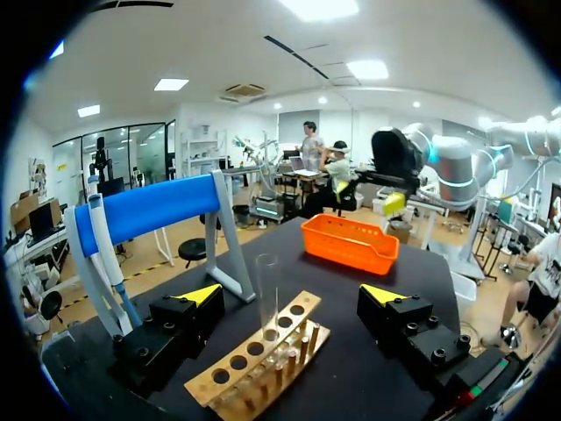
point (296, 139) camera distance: 580 cm
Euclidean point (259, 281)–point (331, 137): 577 cm
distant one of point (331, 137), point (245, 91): point (331, 137)
